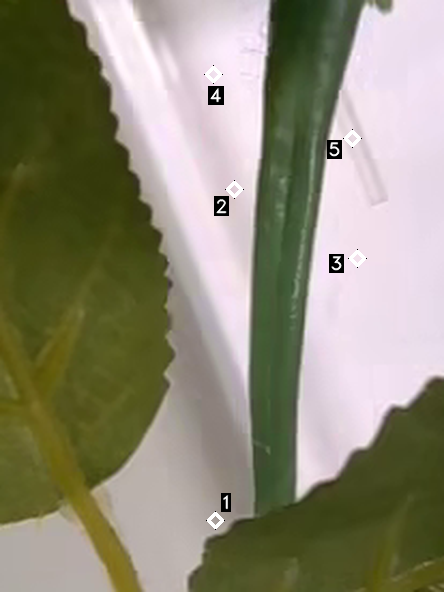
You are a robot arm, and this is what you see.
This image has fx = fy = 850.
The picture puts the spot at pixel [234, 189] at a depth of 30.1 cm.
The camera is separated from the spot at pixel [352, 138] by 30.4 cm.
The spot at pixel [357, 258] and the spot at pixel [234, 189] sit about 4.9 cm from each other.
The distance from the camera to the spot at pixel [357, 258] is 30.3 cm.
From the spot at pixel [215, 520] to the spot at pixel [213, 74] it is 15.7 cm.
